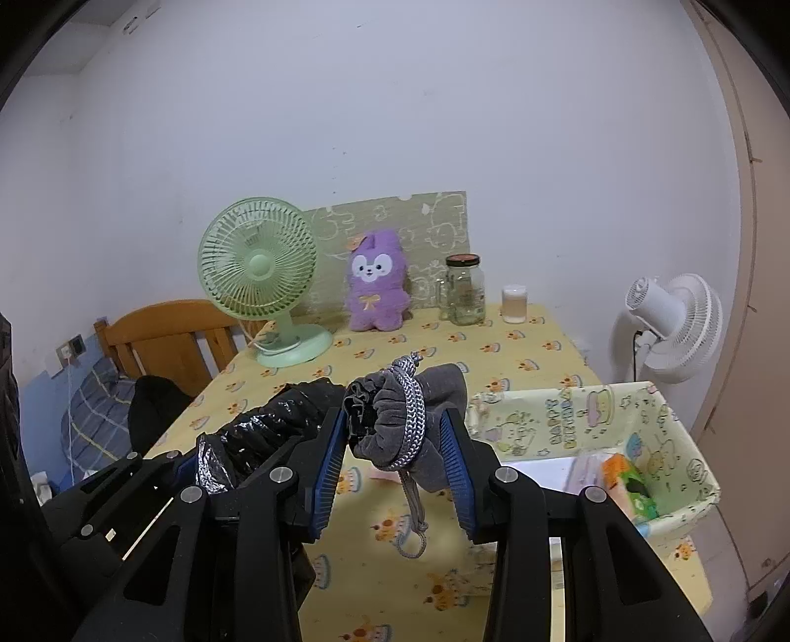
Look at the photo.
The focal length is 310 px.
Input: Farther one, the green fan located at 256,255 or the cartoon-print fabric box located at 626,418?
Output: The green fan.
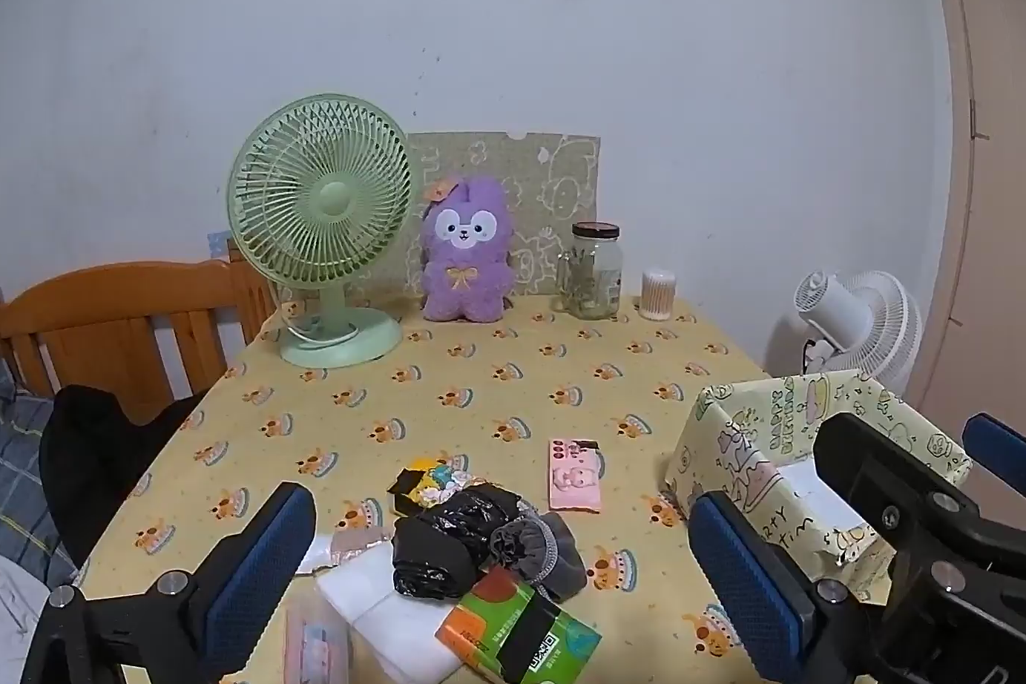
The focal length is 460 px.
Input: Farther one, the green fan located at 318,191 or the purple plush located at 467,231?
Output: The purple plush.
